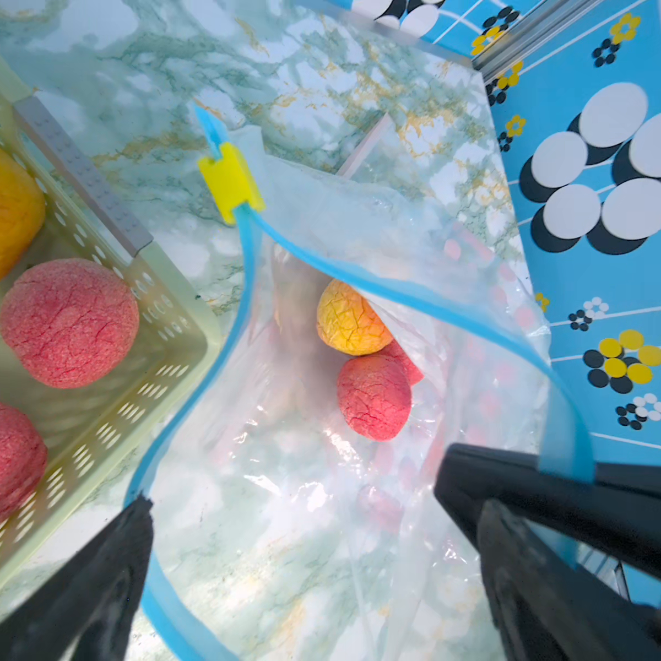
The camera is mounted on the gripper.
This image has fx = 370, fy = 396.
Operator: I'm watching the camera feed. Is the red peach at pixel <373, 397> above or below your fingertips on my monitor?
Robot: above
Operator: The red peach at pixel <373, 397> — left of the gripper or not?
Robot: no
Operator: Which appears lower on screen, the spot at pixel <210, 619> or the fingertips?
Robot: the spot at pixel <210, 619>
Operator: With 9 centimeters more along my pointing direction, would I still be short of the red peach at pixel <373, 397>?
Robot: yes
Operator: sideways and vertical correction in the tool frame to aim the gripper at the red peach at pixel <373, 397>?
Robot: right by 4.9 centimeters, down by 9.4 centimeters
